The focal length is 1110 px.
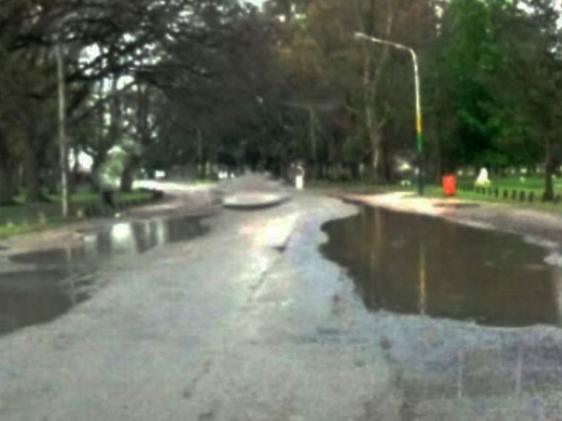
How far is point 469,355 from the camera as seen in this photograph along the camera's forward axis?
11.2 m

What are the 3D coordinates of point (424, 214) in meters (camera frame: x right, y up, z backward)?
(5.59, -0.14, -43.26)

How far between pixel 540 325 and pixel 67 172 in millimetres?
37573

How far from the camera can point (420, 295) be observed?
16.4 meters

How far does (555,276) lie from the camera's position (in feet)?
61.1

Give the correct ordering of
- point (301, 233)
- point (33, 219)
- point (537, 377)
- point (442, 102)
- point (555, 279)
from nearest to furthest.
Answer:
point (537, 377) → point (555, 279) → point (301, 233) → point (33, 219) → point (442, 102)

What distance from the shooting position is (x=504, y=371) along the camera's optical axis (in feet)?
33.6

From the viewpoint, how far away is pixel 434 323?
44.2ft

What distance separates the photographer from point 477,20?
75.7 meters

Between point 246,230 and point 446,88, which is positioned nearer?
point 246,230

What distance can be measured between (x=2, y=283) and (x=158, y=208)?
40981 mm

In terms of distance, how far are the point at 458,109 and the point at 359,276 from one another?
5822 centimetres

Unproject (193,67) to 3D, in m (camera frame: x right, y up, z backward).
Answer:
(-4.17, 6.81, -52.53)

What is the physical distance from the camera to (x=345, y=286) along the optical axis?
17.9m

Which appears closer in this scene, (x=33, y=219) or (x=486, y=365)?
(x=486, y=365)

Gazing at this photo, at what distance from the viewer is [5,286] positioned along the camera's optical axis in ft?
64.3

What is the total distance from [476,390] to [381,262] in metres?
12.8

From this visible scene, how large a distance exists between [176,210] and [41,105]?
849 centimetres

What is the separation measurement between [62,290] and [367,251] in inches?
337

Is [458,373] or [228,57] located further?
[228,57]

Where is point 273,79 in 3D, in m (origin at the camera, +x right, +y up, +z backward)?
(-0.44, 7.59, -64.12)

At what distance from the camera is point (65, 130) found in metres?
49.3

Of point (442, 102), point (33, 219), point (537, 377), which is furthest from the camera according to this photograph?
point (442, 102)
